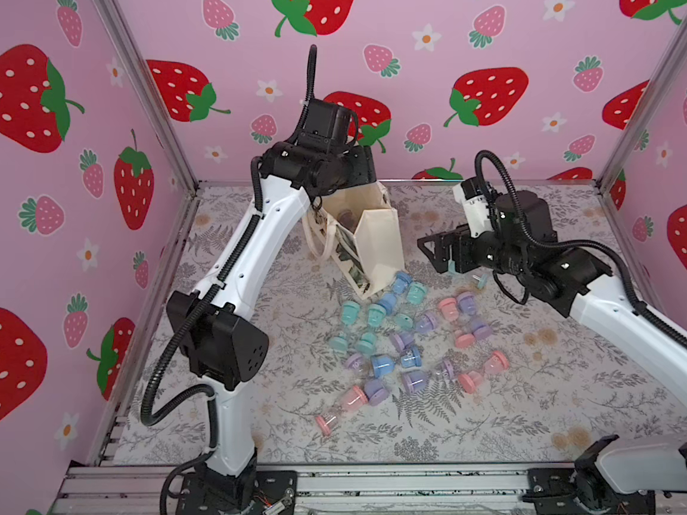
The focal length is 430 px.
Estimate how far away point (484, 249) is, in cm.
66.9
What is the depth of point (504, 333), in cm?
94.8
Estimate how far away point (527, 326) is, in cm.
96.2
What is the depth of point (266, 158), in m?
0.580
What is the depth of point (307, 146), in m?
0.629
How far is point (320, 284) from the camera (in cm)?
103.1
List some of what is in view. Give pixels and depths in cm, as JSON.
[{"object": "teal hourglass near bag", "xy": [375, 318], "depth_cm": 93.8}, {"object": "blue hourglass near bag", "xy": [403, 280], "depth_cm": 101.0}]
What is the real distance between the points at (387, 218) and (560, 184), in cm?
66.2
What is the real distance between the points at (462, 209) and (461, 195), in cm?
2.4
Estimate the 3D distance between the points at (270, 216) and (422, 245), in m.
0.300
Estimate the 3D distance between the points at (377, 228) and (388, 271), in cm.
16.8
